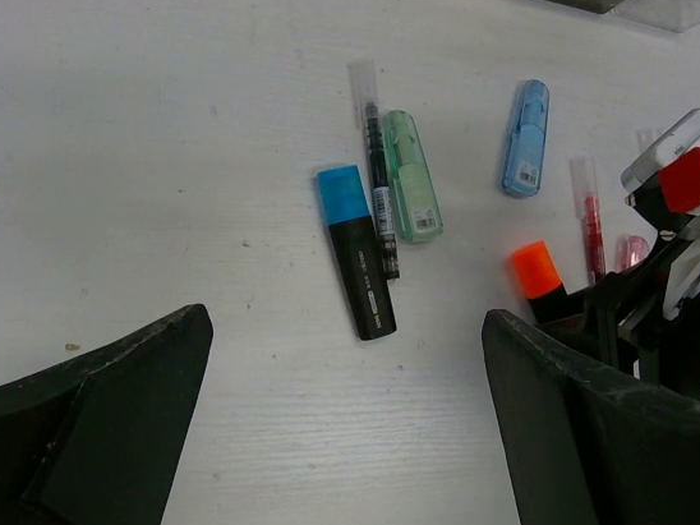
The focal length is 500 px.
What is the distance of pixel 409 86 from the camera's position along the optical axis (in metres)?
0.333

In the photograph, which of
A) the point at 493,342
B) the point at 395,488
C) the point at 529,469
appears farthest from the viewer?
the point at 395,488

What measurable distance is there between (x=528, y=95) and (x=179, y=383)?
1.029 ft

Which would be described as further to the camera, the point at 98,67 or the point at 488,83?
the point at 488,83

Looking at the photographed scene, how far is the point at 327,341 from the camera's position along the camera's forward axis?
0.303m

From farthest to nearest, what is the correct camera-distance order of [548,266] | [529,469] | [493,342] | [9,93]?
1. [548,266]
2. [9,93]
3. [493,342]
4. [529,469]

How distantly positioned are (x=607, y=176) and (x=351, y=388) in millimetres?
249

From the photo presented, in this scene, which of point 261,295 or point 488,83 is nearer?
point 261,295

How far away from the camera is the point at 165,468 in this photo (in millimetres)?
120

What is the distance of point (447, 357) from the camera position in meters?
0.324

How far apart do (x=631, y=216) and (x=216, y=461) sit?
33.9cm

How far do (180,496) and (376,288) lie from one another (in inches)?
6.21

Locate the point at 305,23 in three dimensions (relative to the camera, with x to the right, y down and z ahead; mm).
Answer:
(-28, -151, 316)

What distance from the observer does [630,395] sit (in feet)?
0.264

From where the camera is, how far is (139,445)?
0.350 feet

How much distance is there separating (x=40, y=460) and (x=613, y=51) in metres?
0.446

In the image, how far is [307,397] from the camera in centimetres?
29.7

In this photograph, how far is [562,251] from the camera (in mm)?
356

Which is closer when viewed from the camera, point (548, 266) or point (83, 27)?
point (83, 27)

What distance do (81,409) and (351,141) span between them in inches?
10.19

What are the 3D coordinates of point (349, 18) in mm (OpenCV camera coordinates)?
(0, -159, 325)

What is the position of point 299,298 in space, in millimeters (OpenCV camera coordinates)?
(-30, 21, 301)

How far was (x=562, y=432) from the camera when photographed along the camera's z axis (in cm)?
9.1
